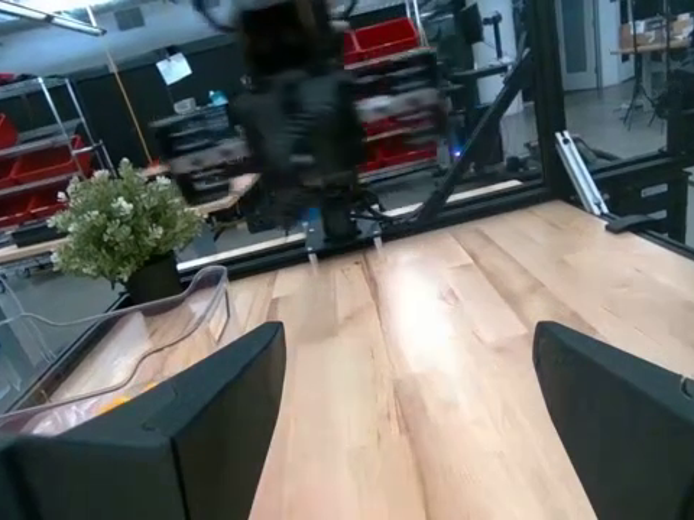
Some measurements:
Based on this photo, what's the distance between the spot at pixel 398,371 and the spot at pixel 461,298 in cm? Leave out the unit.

14.3

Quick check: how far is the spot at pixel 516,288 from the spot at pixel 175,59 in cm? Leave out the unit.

396.6

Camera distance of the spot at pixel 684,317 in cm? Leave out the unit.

39.1

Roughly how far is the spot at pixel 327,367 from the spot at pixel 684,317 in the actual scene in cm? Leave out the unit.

32.8

